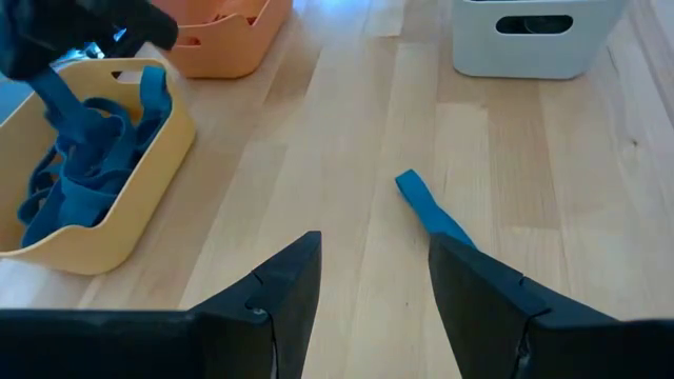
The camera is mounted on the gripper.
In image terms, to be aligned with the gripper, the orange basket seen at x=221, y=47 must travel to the right.
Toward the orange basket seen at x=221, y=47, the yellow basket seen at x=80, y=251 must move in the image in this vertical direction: up.
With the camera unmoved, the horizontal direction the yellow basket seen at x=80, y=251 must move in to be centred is right.
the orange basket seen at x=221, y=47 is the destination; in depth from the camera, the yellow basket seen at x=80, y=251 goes farther
